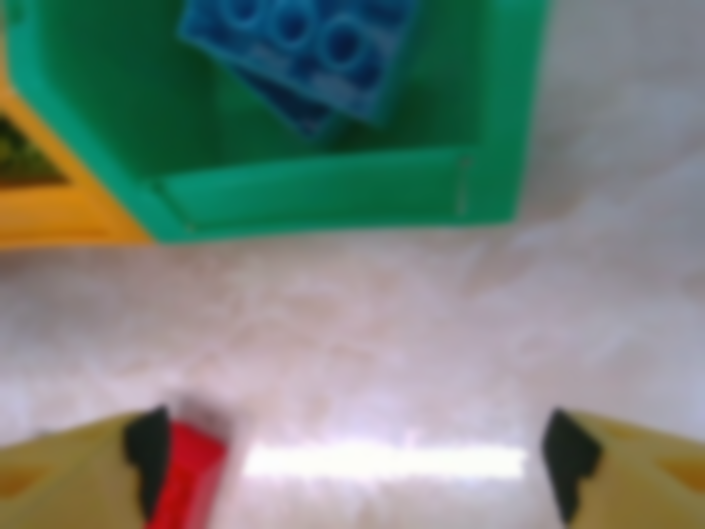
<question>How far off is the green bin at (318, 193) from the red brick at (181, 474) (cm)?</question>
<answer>~12.8cm</answer>
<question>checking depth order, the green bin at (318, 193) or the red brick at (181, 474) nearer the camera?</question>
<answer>The green bin</answer>
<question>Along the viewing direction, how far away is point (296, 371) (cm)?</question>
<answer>~18.0cm</answer>
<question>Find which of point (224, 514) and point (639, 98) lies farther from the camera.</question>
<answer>Point (224, 514)</answer>
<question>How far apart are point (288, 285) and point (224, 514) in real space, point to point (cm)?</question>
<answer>~11.2cm</answer>
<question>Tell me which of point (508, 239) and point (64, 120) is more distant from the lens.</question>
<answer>Point (508, 239)</answer>
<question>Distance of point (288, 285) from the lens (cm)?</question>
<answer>~17.8cm</answer>
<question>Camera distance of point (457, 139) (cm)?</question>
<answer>~15.2cm</answer>
